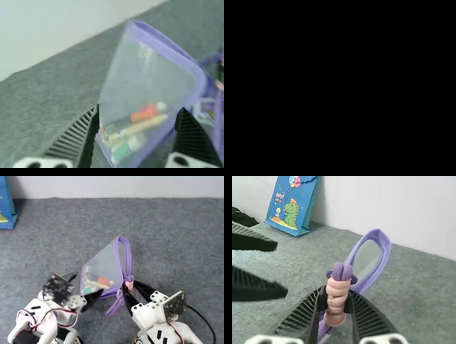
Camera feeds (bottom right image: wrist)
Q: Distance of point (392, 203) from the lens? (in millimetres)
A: 469 millimetres
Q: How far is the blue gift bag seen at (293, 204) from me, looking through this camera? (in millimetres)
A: 563 millimetres
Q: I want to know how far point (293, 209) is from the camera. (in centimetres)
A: 56.5 centimetres
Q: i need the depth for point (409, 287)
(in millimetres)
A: 372 millimetres
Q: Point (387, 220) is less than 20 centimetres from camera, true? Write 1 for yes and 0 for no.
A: 0
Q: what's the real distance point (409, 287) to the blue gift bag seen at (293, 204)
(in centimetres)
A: 46.9 centimetres
